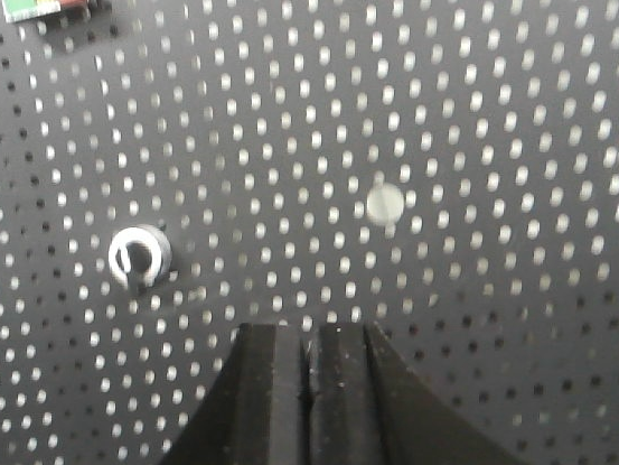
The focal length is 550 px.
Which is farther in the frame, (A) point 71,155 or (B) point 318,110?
(A) point 71,155

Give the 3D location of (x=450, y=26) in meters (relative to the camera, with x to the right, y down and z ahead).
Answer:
(0.081, -0.118, 0.317)

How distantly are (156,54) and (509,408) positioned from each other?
0.306 metres

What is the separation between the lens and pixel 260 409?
85mm

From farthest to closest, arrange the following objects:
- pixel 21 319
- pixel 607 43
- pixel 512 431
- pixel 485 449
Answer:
1. pixel 21 319
2. pixel 512 431
3. pixel 607 43
4. pixel 485 449

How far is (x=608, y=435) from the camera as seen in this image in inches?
13.17

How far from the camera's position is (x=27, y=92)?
364 millimetres

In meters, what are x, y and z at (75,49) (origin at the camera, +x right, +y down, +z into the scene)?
(-0.150, -0.117, 0.355)

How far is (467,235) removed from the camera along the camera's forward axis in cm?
32.7

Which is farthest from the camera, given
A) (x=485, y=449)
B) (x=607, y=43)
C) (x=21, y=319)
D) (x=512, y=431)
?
(x=21, y=319)

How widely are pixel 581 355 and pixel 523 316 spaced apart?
39 millimetres

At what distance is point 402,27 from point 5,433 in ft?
1.248

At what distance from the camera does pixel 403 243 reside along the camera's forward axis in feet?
1.097

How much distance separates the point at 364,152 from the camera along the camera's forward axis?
33.2 cm

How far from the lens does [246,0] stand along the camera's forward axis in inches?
13.09

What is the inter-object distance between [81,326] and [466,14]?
31.3 centimetres

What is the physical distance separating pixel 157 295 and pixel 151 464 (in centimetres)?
11.6

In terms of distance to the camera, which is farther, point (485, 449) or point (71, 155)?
point (71, 155)

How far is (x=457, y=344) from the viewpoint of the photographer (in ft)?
1.110

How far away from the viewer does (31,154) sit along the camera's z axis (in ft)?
1.207

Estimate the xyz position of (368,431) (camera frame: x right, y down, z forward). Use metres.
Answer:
(0.009, 0.029, 0.083)

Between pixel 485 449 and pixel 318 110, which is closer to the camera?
pixel 485 449

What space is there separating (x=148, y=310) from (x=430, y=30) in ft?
0.816
